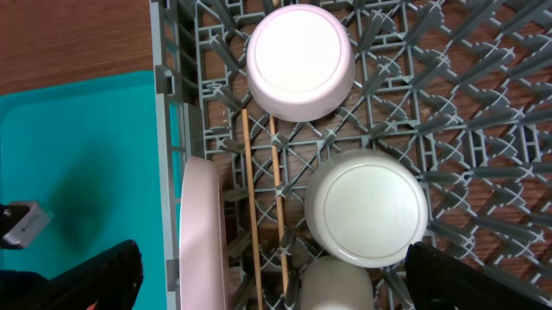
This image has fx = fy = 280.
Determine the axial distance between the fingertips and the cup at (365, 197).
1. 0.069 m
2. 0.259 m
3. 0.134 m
3. 0.134 m
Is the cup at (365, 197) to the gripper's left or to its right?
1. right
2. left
1. right
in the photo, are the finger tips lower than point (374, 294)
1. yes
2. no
2. no
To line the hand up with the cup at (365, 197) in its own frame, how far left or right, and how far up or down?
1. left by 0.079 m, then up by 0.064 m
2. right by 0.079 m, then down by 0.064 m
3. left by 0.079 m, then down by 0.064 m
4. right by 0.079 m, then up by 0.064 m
2. right by 0.079 m, then down by 0.064 m
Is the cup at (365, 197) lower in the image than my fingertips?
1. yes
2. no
2. no
